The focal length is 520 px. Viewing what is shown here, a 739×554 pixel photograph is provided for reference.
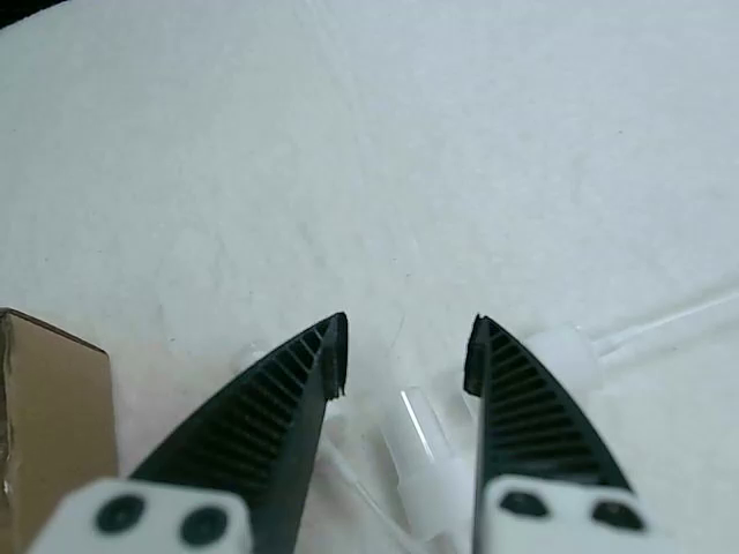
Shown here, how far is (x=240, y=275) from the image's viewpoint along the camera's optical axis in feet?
0.736

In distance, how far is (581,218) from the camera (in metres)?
0.212

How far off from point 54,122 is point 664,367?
1.040ft

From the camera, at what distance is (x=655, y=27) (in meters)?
0.253

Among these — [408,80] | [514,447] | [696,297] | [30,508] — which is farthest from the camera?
[408,80]

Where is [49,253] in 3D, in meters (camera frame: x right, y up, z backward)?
(-0.149, 0.008, -0.249)

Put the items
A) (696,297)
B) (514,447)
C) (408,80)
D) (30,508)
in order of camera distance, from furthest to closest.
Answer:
(408,80), (696,297), (30,508), (514,447)

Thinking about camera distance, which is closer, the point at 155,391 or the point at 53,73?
the point at 155,391

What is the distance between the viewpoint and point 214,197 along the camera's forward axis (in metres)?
0.245

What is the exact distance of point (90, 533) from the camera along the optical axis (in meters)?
0.069

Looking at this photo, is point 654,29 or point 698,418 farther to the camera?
point 654,29

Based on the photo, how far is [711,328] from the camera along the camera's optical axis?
0.183 m

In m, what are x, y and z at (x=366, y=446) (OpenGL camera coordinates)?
(0.001, -0.062, -0.185)

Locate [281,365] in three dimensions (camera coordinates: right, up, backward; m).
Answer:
(-0.018, -0.021, -0.115)

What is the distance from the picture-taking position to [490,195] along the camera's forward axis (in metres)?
0.223

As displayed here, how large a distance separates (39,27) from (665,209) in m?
0.380

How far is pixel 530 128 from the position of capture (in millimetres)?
236

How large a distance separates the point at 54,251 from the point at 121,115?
0.083 metres

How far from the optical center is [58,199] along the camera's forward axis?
264 mm

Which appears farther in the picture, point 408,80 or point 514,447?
point 408,80

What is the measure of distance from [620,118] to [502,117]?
50mm

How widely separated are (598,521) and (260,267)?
17.0 cm

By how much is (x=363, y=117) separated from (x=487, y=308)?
0.113 m
